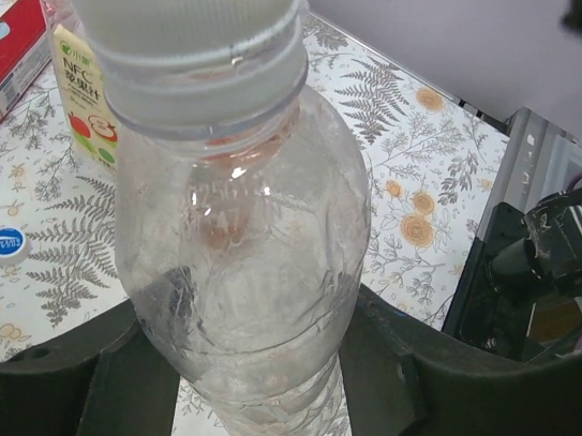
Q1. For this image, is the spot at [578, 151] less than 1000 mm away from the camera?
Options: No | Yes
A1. Yes

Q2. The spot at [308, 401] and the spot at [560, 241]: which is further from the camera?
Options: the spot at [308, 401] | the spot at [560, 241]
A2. the spot at [560, 241]

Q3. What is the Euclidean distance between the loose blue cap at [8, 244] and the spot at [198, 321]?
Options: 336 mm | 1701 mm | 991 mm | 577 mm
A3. 336 mm

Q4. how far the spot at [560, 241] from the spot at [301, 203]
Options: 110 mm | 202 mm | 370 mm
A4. 370 mm

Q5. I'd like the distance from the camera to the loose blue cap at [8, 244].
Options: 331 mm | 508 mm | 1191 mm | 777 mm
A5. 331 mm

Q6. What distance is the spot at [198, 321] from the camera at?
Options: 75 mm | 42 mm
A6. 75 mm

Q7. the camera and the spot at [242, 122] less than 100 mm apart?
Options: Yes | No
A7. Yes

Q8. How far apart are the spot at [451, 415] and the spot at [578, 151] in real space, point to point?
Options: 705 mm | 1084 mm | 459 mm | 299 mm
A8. 705 mm

